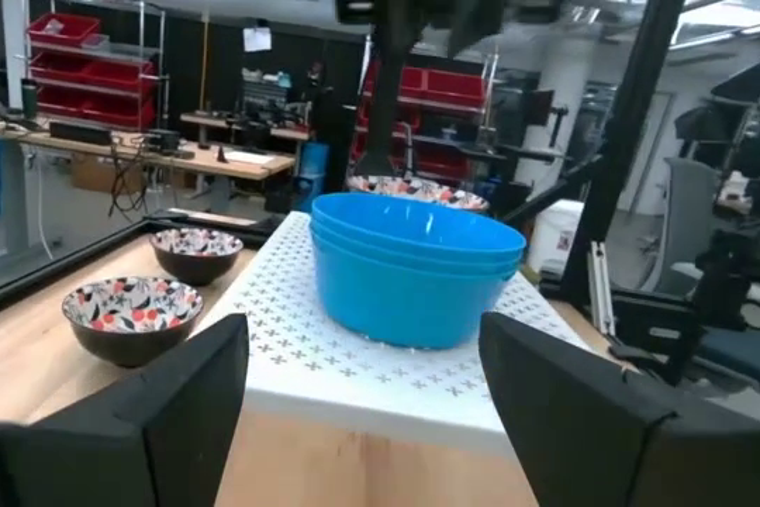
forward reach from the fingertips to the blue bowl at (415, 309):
10 cm
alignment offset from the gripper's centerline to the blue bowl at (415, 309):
right 3 cm / down 4 cm
